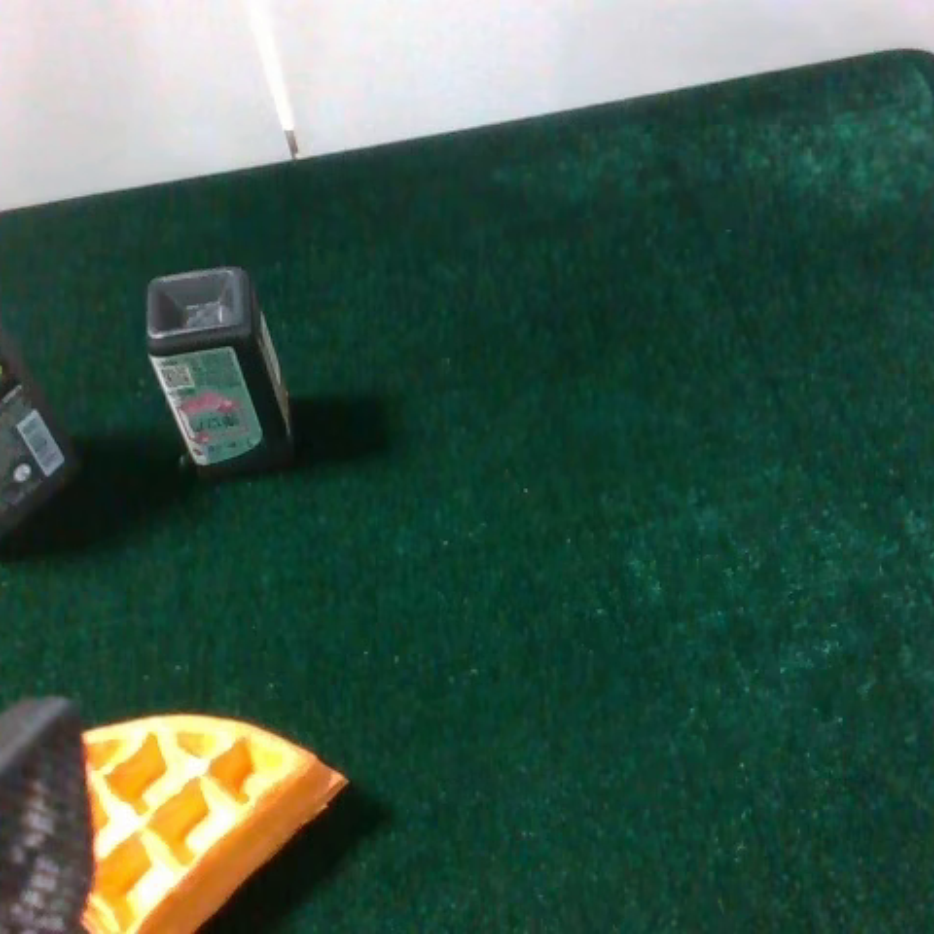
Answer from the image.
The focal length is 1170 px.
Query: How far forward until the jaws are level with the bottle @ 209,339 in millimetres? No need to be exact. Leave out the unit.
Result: 346
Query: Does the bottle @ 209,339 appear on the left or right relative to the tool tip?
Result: left
